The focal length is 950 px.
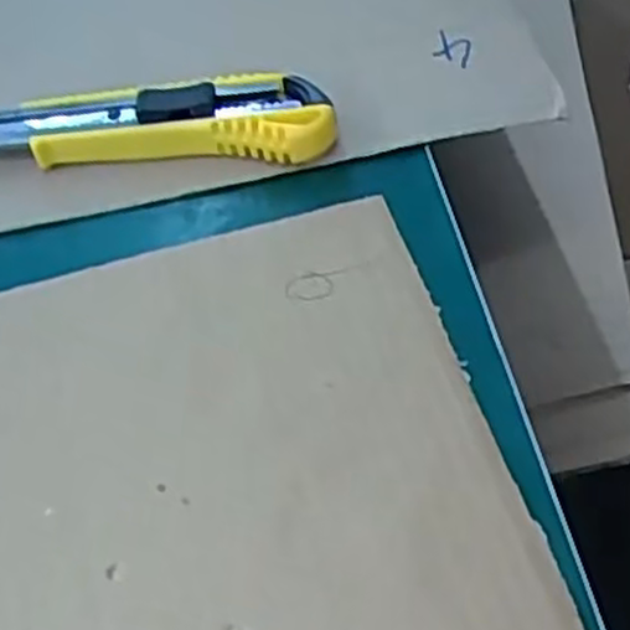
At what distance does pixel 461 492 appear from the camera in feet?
0.905

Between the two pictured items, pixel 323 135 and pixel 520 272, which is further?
pixel 520 272

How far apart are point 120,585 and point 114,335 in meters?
0.087

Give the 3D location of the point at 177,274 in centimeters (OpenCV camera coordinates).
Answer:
(-4.7, -1.4, 33.1)

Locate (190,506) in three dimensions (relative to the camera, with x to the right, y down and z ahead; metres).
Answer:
(-0.037, 0.057, 0.281)

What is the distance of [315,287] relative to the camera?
1.068 ft

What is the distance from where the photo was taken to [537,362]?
18.89 inches

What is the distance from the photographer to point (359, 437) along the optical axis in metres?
0.292

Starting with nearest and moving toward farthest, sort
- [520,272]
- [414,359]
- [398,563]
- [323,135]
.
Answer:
[398,563] < [414,359] < [323,135] < [520,272]

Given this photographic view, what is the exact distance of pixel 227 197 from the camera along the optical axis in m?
0.355

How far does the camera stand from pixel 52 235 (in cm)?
35.5

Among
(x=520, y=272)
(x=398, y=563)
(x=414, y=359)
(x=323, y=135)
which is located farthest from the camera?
(x=520, y=272)

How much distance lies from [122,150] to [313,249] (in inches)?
3.38

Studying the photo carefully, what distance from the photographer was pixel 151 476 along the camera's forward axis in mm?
287

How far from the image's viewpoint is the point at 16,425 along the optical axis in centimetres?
29.9

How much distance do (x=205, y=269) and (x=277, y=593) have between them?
12.0 centimetres

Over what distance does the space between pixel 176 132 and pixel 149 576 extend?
0.545 feet

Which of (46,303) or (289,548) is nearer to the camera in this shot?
(289,548)

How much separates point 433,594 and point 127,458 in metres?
0.102

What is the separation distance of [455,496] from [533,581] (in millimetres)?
32

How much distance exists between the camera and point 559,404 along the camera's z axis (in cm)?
46.5

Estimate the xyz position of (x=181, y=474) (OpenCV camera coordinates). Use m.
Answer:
(-0.040, 0.048, 0.287)
